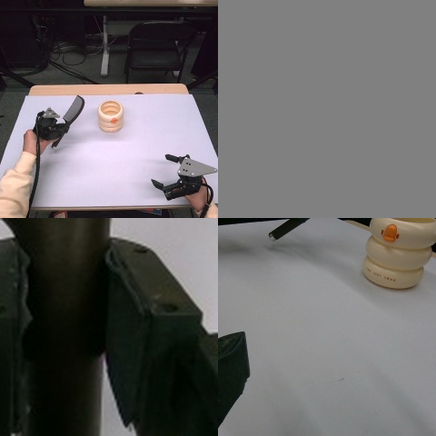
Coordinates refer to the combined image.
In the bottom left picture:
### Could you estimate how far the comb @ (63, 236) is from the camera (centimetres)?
10

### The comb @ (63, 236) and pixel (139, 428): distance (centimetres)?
4

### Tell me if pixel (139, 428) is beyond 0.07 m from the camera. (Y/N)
Y

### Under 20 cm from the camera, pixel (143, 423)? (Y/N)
Y

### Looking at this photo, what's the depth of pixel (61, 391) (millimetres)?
102

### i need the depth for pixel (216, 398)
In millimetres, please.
72

